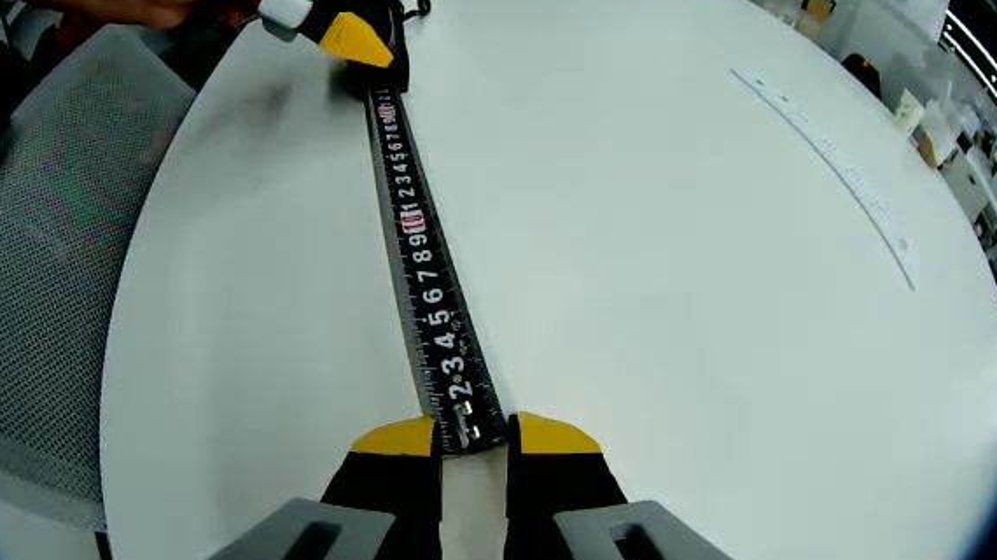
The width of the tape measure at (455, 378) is 2.4 cm.
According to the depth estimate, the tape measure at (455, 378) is 11.9 cm from the camera.
